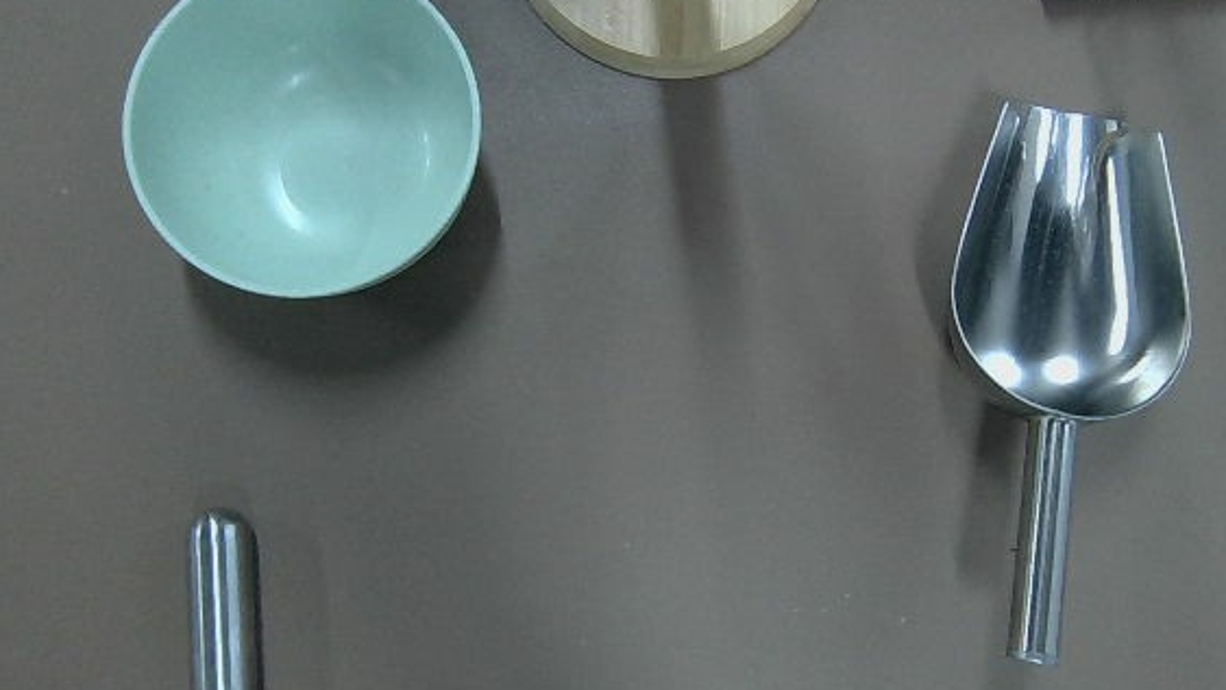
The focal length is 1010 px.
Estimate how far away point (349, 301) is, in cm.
43.3
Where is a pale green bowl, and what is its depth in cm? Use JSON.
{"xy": [305, 107], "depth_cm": 43.1}
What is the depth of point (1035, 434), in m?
0.40
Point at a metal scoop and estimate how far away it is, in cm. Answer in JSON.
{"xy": [1070, 281], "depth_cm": 42.1}
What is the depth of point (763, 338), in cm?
43.8
